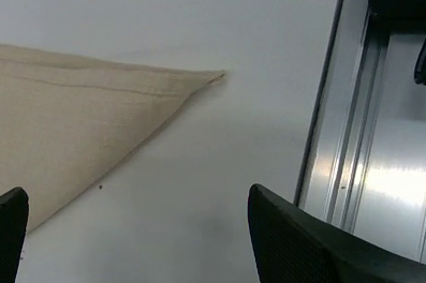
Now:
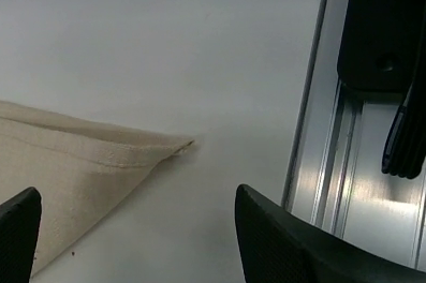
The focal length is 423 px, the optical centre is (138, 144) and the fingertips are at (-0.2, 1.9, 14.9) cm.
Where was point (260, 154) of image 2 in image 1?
[288, 86]
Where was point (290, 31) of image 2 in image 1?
out of view
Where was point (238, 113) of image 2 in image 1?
[267, 48]
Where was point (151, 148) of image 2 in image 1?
[188, 77]
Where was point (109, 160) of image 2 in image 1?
[147, 88]
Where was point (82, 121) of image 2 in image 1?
[109, 62]
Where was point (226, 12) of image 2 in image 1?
out of view
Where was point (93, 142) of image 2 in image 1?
[129, 73]
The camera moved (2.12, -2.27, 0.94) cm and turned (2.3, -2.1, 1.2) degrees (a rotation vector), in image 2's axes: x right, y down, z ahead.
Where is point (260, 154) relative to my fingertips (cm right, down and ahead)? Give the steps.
Match in image 1: (288, 86)
Lens distortion: small
Corrected for the turn = (288, 86) rotated by (-2.3, 2.1, -1.2) degrees = (304, 99)
Disparity in y = 99 − 154 = -55 px
Pixels from centre = 99 − 144 = -45 px
Depth = (focal length × move down − pixels from centre × move ahead) ÷ disparity = (423 × (-2.27) − (-45) × 0.94) ÷ (-55) = (-960.21 − (-42.3)) ÷ (-55) = -917.91 ÷ (-55) = 16.7 cm
Right of the camera = (x − centre x) × depth ÷ focal length = (260 − 138) × 16.7 ÷ 423 = 4.8 cm
Down from the camera = (y − centre y) × depth ÷ focal length = (154 − 144) × 16.7 ÷ 423 = 0.4 cm
Offset = (right, down, depth) − fingertips = (4.8, 0.4, 16.7) − (-0.2, 1.9, 14.9) = (5.0, -1.5, 1.8) cm
Would closing now pinch that exact spot? no
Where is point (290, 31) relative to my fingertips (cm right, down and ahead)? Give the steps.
Match in image 1: out of view, so can't triangulate
Depth ≈ 16.7 cm
Right of the camera = (x − centre x) × depth ÷ focal length = (290 − 138) × 16.7 ÷ 423 = 6.0 cm
Down from the camera = (y − centre y) × depth ÷ focal length = (31 − 144) × 16.7 ÷ 423 = -4.5 cm
Offset = (right, down, depth) − fingertips = (6.0, -4.5, 16.7) − (-0.2, 1.9, 14.9) = (6.2, -6.4, 1.8) cm
Would closing now pinch that exact spot? no
